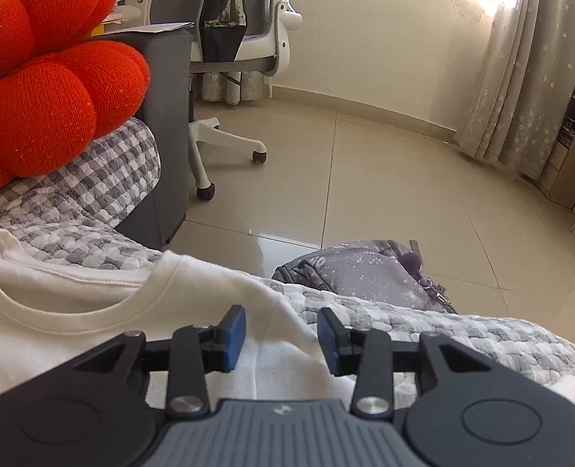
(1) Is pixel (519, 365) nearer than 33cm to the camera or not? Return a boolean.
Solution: True
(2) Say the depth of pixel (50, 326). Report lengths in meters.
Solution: 0.132m.
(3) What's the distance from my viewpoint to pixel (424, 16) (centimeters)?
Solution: 143.1cm.
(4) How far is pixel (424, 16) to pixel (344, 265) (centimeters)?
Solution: 176.3cm.
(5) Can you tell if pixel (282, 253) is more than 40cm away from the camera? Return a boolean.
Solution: True
